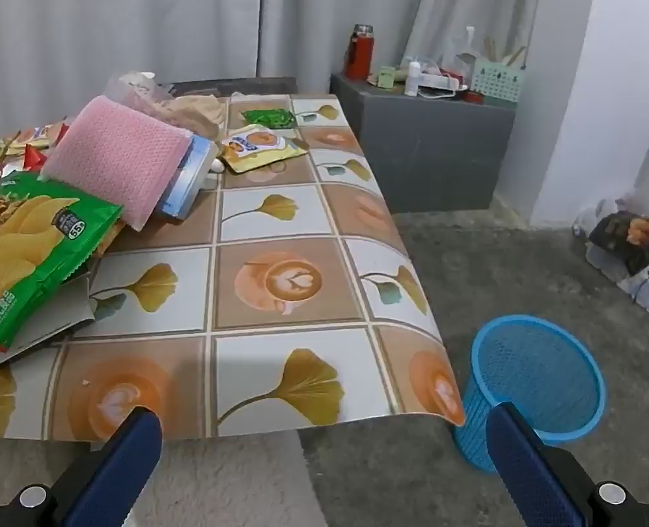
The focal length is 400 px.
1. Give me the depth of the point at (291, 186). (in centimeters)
about 39.1 cm
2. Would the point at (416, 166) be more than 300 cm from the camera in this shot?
no
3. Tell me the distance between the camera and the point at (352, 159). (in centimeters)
about 46.6 cm
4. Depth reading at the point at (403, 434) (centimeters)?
about 66.9 cm
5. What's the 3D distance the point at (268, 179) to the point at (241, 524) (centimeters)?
about 32.1 cm
